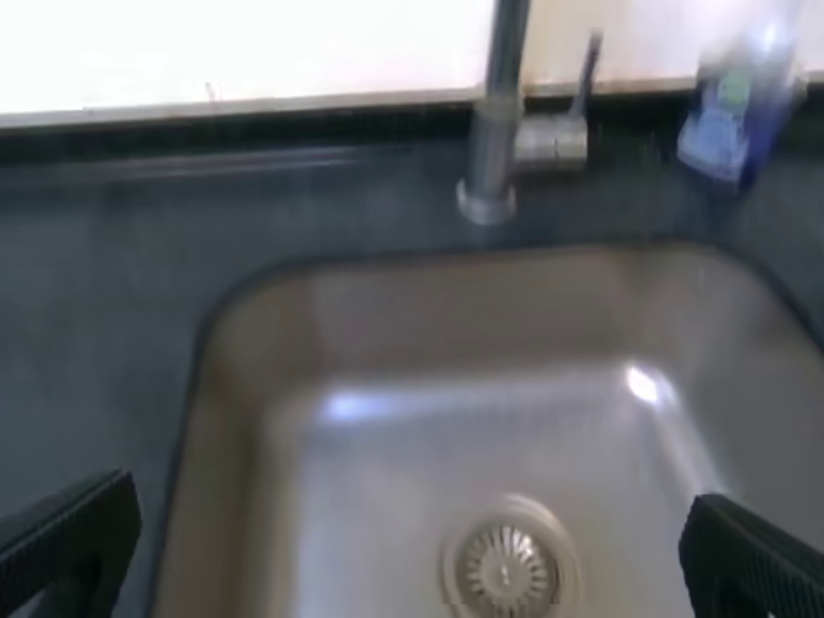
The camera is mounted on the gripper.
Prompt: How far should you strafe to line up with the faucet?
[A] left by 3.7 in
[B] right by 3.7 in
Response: B

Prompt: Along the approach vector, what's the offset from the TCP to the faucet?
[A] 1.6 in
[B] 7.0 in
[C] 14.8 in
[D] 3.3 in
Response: C

